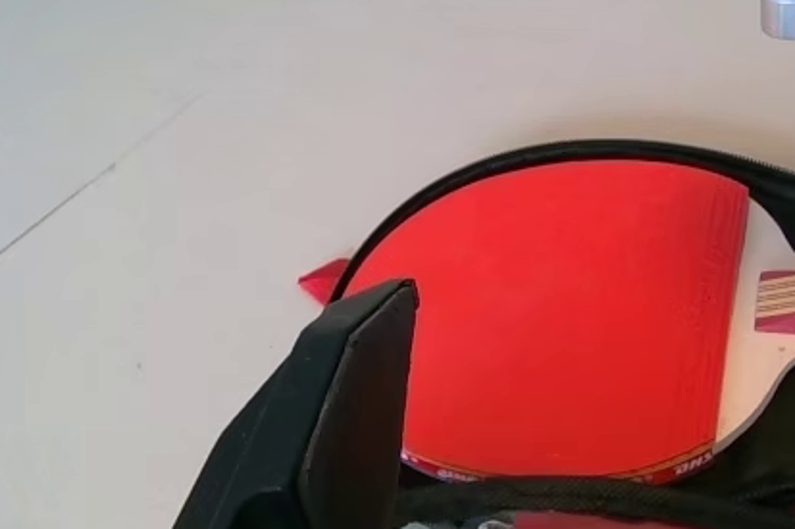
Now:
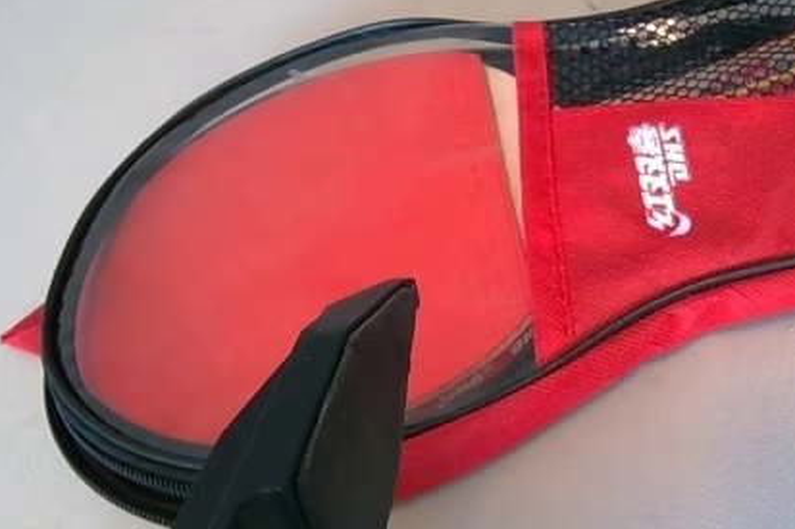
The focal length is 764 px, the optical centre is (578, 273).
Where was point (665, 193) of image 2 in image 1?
out of view
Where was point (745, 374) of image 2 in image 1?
out of view
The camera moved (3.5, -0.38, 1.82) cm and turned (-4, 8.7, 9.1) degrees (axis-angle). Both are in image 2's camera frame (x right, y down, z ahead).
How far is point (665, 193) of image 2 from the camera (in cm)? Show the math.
Match in image 1: out of view, so can't triangulate
Depth ≈ 21.2 cm
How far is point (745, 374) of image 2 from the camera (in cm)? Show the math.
Match in image 1: out of view, so can't triangulate
Depth ≈ 20.5 cm
